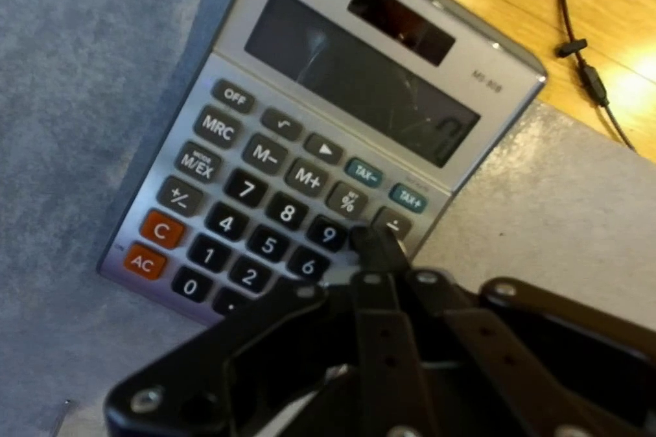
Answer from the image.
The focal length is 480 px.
teleop here, will the display at (316, 53) fit between the pads at 4 centimetres open?
yep
length the display at (316, 53) please
Roughly is fine. Don't use digits.
eight centimetres
how far between the calculator at (362, 89) and the display at (316, 53)
Roughly is fine. Don't use digits.
two centimetres
